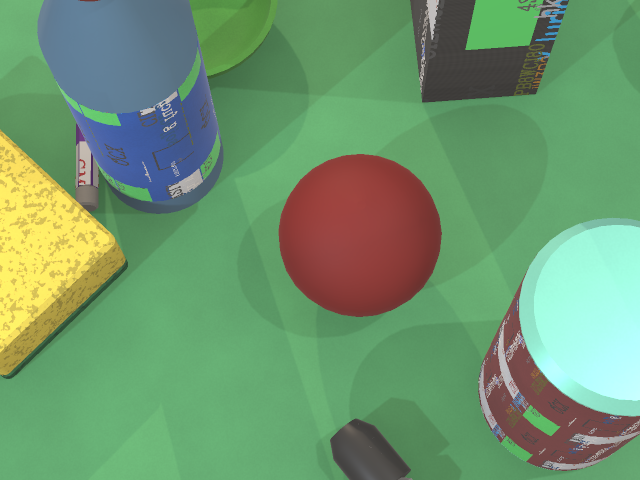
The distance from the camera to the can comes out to 35 cm.
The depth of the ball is 43 cm.
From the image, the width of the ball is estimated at 6 cm.
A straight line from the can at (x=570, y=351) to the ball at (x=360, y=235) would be 11 cm long.
